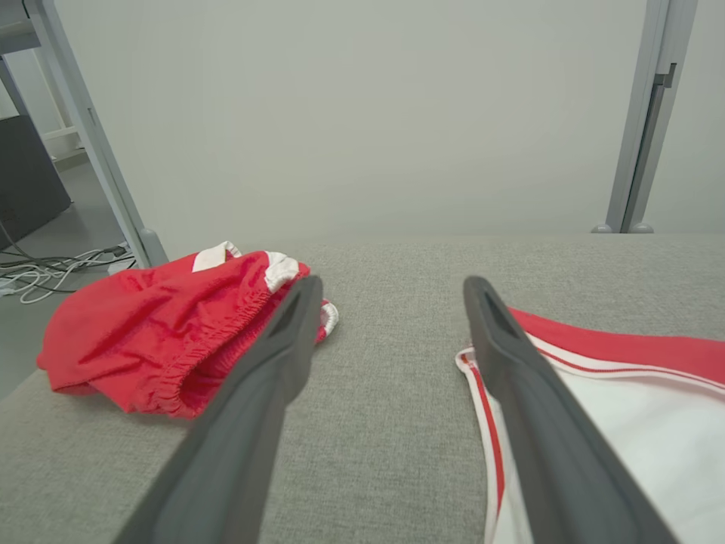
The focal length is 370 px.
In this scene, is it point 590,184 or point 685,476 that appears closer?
point 685,476

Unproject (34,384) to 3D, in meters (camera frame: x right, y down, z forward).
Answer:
(-0.256, 0.088, 0.307)

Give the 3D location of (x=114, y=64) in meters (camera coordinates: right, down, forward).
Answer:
(-0.454, -0.380, 0.697)

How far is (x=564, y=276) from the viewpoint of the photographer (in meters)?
0.296

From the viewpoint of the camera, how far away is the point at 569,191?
1.983 ft

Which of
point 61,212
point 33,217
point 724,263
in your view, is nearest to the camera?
point 724,263

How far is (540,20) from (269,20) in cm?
42.0

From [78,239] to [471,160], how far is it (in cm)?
159.8

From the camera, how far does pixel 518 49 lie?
520 millimetres

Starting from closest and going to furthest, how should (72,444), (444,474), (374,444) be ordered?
(444,474) → (374,444) → (72,444)

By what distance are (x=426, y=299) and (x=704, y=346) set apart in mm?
183

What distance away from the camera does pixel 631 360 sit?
195 millimetres

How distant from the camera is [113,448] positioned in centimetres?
23.1

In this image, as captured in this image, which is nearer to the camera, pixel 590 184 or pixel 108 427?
pixel 108 427

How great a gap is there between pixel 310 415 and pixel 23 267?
1662 millimetres

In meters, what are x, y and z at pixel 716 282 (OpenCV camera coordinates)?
(0.280, 0.009, 0.257)

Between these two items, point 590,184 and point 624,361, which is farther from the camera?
point 590,184

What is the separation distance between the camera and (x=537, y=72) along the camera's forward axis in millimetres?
528

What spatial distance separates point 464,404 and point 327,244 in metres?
0.253

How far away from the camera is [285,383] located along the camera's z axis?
78 millimetres

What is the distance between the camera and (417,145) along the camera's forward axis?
0.635 meters

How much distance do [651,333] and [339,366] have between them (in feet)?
0.685

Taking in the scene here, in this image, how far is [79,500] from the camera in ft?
0.677
